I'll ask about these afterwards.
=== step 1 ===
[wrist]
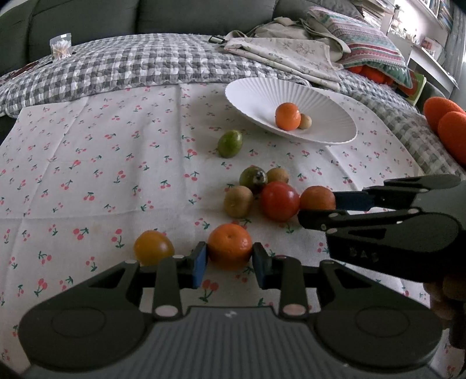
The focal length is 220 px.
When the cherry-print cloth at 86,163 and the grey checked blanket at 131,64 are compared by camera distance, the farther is the grey checked blanket.
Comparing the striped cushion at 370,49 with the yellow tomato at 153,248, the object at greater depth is the striped cushion.
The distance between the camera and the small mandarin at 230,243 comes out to 14 centimetres.
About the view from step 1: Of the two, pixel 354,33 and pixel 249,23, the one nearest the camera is pixel 354,33.
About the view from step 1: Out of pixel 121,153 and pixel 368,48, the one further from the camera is pixel 368,48.
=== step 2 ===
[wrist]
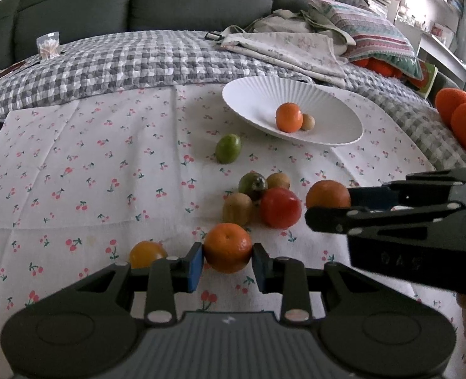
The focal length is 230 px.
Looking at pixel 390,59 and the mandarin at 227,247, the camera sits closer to the mandarin at 227,247.
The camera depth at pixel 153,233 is 19 centimetres.
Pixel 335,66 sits 49 centimetres from the camera.
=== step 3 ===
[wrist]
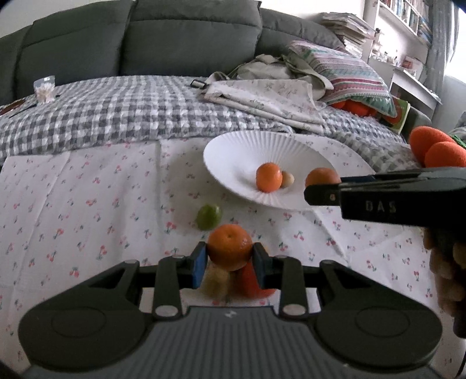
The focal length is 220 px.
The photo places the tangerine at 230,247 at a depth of 14 centimetres.
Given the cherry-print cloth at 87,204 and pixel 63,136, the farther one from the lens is pixel 63,136.
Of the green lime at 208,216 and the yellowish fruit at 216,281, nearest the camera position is the yellowish fruit.
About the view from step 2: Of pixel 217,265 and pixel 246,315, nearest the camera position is pixel 246,315.
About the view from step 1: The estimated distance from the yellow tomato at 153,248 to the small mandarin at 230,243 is 6 centimetres.
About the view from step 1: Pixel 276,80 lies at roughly 37 centimetres from the camera.
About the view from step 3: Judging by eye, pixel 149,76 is 70 centimetres from the camera.
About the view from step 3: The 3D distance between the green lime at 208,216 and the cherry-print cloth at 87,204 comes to 18 centimetres.
